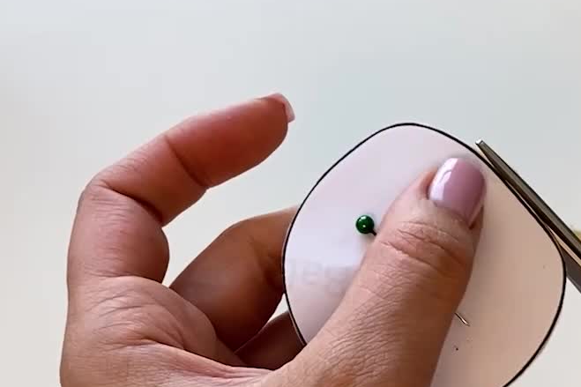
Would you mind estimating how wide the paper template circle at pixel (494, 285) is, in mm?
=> Looks like 64 mm.
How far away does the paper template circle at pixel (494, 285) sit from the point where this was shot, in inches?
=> I'd say 13.2 in.
